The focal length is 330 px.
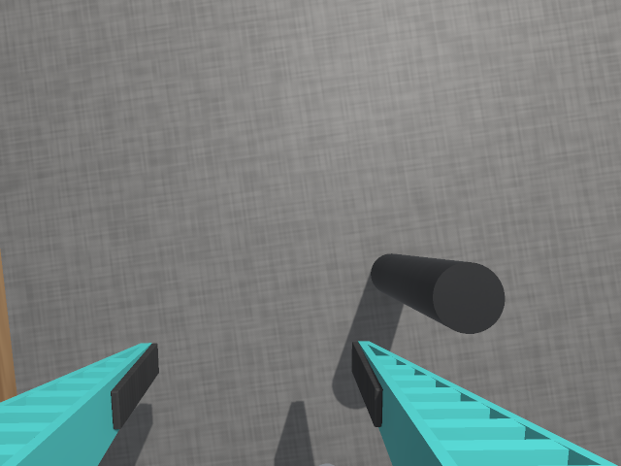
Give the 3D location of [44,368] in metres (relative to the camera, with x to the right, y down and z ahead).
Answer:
(-0.162, 0.082, 0.188)

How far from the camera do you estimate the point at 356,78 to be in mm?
207

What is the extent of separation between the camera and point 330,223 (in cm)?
20.3

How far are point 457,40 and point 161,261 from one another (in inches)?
8.85

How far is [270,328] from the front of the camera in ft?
0.65

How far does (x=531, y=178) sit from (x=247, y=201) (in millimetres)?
171

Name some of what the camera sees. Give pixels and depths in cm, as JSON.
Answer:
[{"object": "cylinder", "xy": [442, 289], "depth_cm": 11.9}]

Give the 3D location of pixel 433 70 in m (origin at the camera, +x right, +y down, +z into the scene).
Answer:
(0.074, -0.099, 0.210)

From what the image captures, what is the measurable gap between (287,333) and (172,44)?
0.19 meters

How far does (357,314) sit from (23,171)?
8.74 inches

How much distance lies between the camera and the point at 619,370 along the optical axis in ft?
0.70

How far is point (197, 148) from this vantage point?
199 mm

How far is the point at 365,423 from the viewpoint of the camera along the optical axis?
20.1 centimetres

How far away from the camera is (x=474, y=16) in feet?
0.70

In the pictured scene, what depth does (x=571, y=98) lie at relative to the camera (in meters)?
0.22
